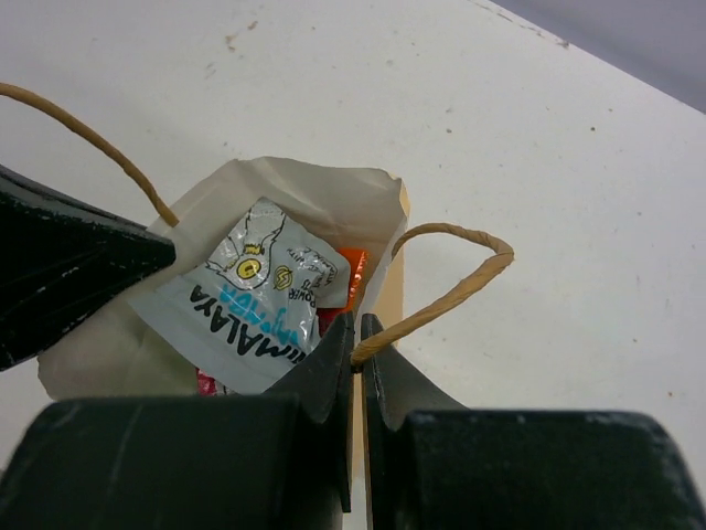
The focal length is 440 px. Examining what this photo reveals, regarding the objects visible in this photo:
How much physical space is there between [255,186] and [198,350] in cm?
8.4

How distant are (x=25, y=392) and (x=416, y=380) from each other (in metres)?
0.421

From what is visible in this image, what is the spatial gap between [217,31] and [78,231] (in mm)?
420

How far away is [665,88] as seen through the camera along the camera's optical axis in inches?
22.57

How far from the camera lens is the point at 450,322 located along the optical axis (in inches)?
17.45

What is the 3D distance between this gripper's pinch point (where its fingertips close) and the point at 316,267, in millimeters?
69

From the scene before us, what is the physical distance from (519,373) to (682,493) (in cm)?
44.3

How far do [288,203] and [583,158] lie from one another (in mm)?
438

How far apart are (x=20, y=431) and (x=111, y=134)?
28.7cm

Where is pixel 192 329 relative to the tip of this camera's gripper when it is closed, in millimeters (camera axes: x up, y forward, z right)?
(-8, 44, -74)

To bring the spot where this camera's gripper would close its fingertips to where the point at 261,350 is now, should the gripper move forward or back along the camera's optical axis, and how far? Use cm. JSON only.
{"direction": "forward", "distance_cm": 4.4}

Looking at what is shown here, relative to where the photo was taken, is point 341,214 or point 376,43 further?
point 376,43

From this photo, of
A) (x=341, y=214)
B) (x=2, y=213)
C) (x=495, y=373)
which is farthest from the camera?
(x=495, y=373)

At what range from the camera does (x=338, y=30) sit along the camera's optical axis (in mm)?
511

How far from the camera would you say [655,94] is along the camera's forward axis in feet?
1.845

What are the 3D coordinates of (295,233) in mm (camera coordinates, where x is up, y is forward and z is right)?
(19, 219, -34)

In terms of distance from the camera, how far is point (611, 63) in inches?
22.45

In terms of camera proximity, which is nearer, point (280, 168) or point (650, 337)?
point (280, 168)

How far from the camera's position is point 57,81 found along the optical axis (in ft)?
1.453

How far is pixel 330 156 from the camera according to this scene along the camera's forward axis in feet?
1.539

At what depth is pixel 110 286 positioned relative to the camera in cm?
18.4

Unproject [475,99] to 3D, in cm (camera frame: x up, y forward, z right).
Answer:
(20.5, 51.6, 13.6)

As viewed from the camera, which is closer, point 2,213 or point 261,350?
point 2,213

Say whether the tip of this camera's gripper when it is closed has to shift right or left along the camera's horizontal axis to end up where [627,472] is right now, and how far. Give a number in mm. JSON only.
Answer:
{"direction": "right", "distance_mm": 20}

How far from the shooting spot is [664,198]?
52.3 centimetres

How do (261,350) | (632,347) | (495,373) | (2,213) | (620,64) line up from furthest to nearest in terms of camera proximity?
1. (620,64)
2. (632,347)
3. (495,373)
4. (261,350)
5. (2,213)

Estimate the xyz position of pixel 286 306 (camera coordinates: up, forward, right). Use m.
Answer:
(-0.016, 0.205, -0.036)
